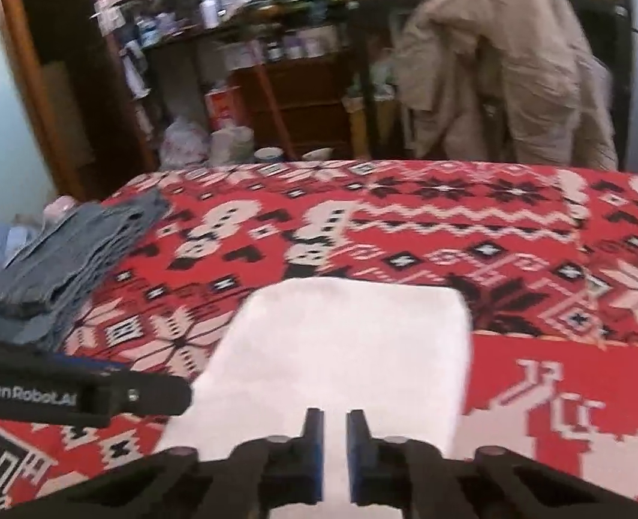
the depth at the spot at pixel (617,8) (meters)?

The depth is 1.024 meters.

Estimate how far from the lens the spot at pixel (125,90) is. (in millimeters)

About 1974 millimeters from the camera.

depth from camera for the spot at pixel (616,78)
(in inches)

Depth: 45.6 inches.

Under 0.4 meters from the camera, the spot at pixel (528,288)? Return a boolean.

True

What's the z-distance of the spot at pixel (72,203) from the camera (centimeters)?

158.4 centimeters from the camera.

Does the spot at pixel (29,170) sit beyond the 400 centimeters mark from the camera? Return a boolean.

False

